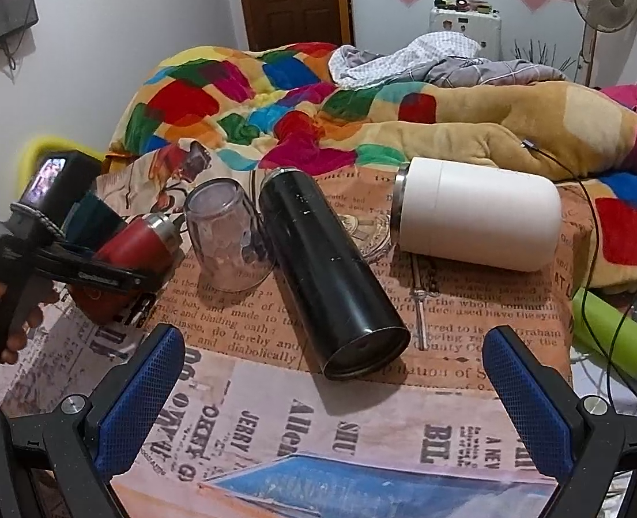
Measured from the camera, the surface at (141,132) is 70 cm away.
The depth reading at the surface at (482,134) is 54 cm.
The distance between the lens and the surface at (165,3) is 157 cm.
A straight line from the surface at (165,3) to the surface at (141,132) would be 157 cm long.
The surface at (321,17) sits 223 cm from the camera.
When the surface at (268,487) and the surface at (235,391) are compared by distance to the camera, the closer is the surface at (268,487).
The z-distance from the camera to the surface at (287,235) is 29 cm.
